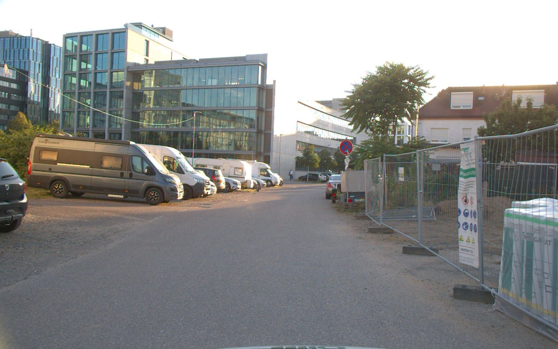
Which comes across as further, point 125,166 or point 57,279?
point 125,166

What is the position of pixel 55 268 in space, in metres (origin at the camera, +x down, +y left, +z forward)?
(1.43, 3.55, 7.29)

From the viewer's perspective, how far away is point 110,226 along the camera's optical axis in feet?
39.4

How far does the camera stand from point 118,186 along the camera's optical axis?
19.9m

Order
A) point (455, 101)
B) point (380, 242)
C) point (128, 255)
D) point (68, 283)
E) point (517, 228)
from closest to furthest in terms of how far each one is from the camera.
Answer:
point (517, 228)
point (68, 283)
point (128, 255)
point (380, 242)
point (455, 101)

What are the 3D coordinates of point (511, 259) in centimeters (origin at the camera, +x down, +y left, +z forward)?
(94, -255, 526)

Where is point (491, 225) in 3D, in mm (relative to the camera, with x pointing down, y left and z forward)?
(641, -2607, 5895)

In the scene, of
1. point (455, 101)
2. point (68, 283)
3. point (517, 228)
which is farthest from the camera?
point (455, 101)

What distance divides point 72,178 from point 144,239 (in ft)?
37.2

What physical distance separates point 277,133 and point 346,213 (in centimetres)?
5795

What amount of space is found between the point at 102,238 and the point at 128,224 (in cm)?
254

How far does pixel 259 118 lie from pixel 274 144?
5.86 meters

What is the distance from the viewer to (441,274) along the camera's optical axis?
7.26m

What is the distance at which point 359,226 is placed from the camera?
1400 centimetres

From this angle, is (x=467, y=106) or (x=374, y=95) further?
(x=467, y=106)

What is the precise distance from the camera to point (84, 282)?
6434mm

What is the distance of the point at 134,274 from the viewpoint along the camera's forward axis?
22.8ft

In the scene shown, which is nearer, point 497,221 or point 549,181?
point 497,221

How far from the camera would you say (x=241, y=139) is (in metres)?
76.6

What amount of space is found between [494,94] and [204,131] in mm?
50751

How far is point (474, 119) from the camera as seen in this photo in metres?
37.4

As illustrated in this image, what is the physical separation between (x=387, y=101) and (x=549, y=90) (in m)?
24.8

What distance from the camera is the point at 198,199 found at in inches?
964
